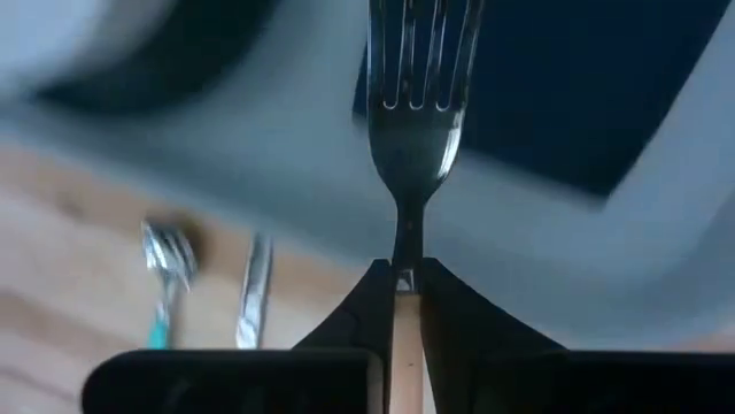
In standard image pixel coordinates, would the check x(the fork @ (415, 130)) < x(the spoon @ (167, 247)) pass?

no

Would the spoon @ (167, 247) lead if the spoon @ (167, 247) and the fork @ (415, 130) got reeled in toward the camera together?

no

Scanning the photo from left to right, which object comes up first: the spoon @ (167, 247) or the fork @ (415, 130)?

the spoon

